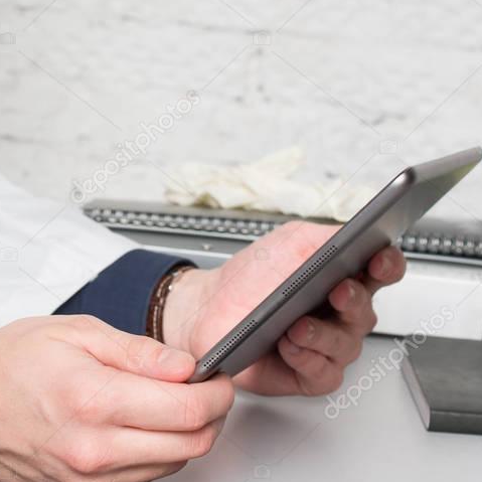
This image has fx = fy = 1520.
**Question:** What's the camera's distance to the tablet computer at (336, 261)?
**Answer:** 693mm

